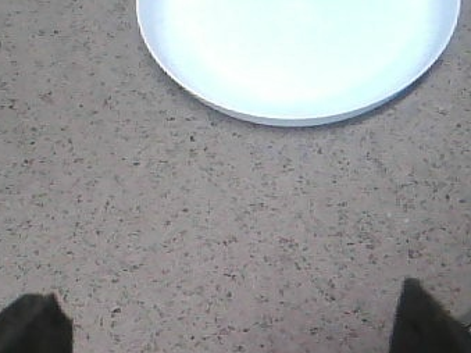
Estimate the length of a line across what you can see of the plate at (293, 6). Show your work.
Real size: about 18.3 cm
Edges: (136, 6), (459, 6)
Size in the image = 459 - 136 = 323 px
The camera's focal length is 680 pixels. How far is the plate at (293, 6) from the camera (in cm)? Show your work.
Depth = focal length * real size / size in the image = 680 * 18.3 / 323 = 38.5 cm
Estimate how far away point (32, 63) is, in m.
0.406
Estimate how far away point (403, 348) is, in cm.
11.3
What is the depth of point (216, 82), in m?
0.380
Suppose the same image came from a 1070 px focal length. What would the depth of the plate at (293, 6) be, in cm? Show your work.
Depth = focal length * real size / size in the image = 1070 * 18.3 / 323 = 60.6 cm
